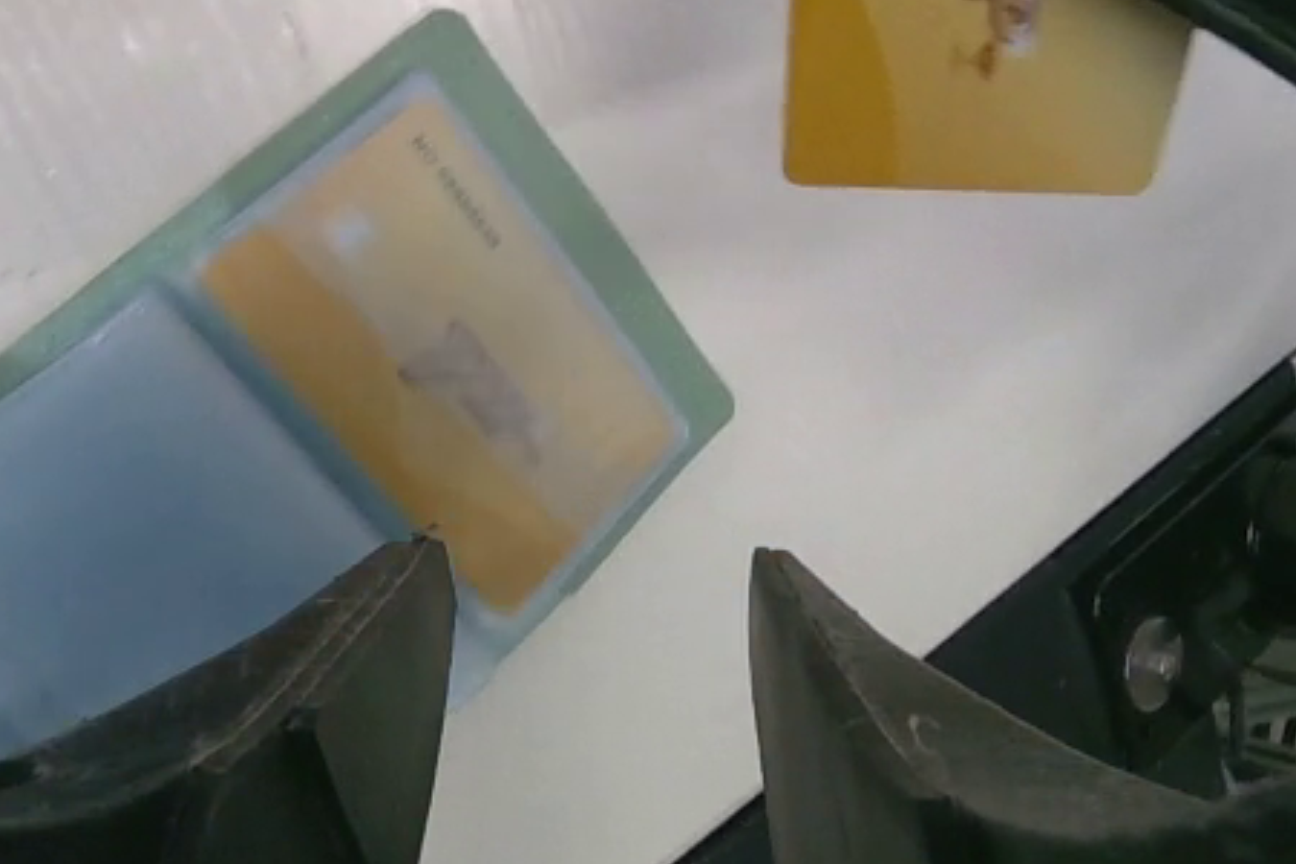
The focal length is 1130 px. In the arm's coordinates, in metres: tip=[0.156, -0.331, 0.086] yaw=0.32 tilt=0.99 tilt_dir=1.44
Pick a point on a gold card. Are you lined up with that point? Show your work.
Gold card: pixel (401, 289)
Going straight down, the gripper lands at: (391, 510)
Error right in the image ≈ 0.002 m
Error up in the image ≈ 0.040 m
Image right, in the arm's axes = (cos(yaw), sin(yaw)) = (cos(0.32), sin(0.32)) = (0.949, 0.315)
Image up, in the arm's axes = (-sin(yaw), cos(yaw)) = (-0.315, 0.949)
Move = error right * image right + error up * image up = 0.002 * (0.949, 0.315) + 0.040 * (-0.315, 0.949) = (-0.011, 0.039) m
New position = tip + move = (0.156, -0.331) + (-0.011, 0.039) = (0.145, -0.292) m
Length of the move = sqrt((-0.011)^2 + 0.039^2) = 0.041 m
Lined up (within 0.02 m)? 0.041 >= 0.02, so no
